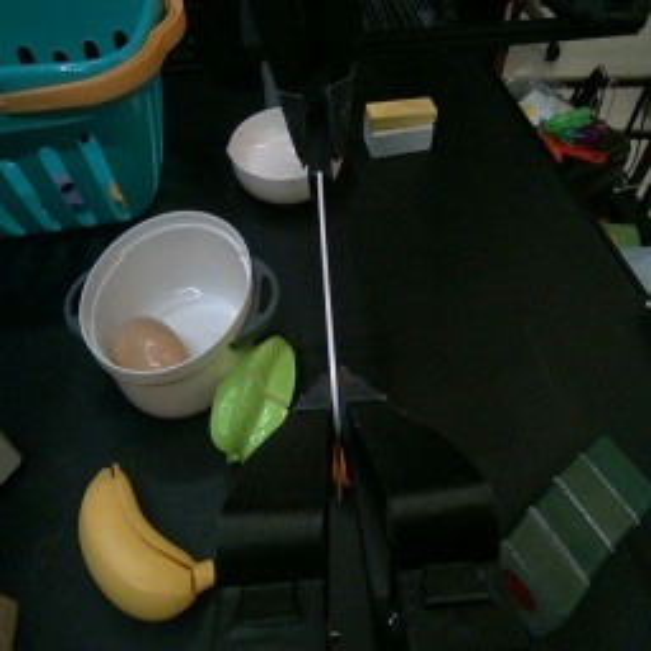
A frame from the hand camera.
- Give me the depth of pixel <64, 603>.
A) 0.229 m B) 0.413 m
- A)
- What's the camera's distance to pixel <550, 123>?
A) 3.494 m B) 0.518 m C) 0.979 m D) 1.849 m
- B)
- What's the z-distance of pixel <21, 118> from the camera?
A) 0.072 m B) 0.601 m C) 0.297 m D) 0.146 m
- C)
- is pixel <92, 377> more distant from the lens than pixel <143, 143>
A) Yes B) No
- B)
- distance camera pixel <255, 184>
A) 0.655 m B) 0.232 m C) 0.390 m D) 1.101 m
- C)
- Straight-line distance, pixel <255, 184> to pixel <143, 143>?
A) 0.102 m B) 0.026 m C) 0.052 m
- A)
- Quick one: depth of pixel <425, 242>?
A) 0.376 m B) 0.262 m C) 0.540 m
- A)
